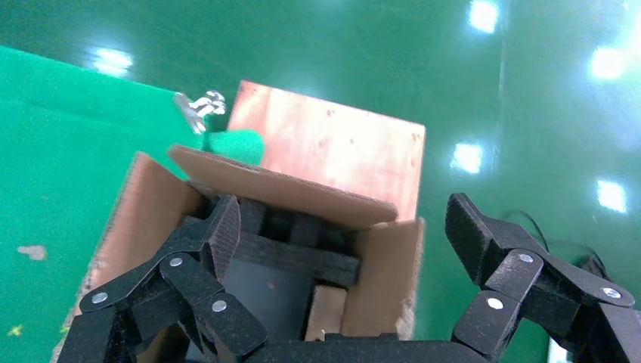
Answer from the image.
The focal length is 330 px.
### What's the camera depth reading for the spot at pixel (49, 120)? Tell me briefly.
It's 0.48 m away.

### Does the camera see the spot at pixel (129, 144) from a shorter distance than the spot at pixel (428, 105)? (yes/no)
yes

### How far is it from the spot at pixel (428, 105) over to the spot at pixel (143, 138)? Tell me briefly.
roughly 0.47 m

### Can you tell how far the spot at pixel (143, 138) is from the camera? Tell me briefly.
0.49 m from the camera.

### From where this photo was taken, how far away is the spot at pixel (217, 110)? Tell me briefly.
It's roughly 0.52 m from the lens.

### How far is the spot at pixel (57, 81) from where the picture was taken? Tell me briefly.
The camera is 0.49 m from the spot at pixel (57, 81).

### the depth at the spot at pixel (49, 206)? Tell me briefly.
0.47 m.

